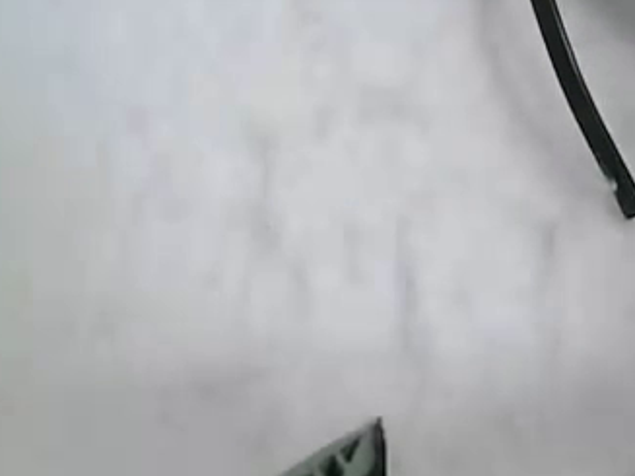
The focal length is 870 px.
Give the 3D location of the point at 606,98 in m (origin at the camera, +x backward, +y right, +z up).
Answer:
(-0.179, 0.060, 0.029)

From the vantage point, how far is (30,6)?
216 millimetres

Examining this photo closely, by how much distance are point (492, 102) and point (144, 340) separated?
0.087 m

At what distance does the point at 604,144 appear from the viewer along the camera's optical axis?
17.3 cm

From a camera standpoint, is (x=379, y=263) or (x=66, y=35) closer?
(x=379, y=263)

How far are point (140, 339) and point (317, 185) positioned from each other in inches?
1.88

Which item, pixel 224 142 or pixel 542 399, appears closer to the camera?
pixel 542 399

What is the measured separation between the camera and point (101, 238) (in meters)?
0.193

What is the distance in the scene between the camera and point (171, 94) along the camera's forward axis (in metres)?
0.201

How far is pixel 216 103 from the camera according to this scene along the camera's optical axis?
7.79 inches

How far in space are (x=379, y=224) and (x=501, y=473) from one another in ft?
0.183

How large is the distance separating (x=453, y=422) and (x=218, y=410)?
0.153 ft

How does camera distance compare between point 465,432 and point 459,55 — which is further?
point 459,55

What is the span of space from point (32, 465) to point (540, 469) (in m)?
0.100

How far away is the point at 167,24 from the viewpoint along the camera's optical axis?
207mm

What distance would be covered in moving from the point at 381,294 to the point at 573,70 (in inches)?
2.40

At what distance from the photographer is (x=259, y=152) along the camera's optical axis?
192 mm

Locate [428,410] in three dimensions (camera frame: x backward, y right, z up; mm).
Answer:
(-167, 21, -33)

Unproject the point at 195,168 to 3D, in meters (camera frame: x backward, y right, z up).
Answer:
(-0.194, -0.026, 0.015)

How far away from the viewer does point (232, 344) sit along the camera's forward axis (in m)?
0.180

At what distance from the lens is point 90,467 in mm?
178
